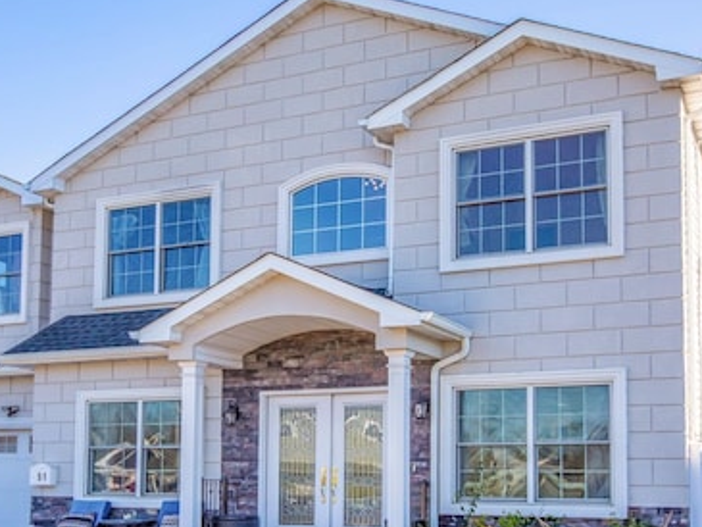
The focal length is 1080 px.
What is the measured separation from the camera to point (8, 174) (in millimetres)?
16680

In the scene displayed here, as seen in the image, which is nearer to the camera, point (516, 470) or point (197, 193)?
point (516, 470)

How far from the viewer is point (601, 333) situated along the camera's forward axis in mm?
11423

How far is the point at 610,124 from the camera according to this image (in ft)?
38.4

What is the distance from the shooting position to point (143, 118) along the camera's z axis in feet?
49.7

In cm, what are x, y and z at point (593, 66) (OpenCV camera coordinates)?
(266, -216, 1193)

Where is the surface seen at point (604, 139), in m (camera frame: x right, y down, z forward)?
(2.76, -1.35, 11.79)

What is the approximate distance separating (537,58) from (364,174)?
8.50ft

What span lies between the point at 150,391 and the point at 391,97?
4936 mm

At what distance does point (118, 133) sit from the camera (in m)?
15.2

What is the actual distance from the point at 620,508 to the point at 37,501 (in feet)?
26.3

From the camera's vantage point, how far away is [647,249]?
11344 mm

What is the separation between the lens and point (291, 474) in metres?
13.2

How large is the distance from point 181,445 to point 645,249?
5921 millimetres

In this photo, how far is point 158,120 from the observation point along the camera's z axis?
49.9ft

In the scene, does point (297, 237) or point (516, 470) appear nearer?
point (516, 470)

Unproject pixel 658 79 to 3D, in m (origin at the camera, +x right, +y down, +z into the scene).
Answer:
(3.22, -1.92, 11.39)

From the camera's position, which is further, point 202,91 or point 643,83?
point 202,91

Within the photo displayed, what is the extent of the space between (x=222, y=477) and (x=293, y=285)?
2.95 m

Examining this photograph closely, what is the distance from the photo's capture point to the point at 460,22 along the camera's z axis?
1326 centimetres

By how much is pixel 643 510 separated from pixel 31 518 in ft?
27.4
